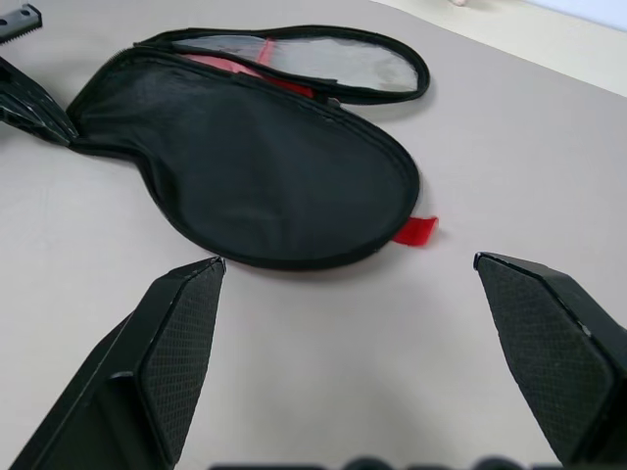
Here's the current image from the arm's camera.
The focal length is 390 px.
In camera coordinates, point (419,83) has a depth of 14 inches.
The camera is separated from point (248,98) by 12 inches.
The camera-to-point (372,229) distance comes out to 9 inches.
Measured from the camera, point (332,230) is 9 inches away.
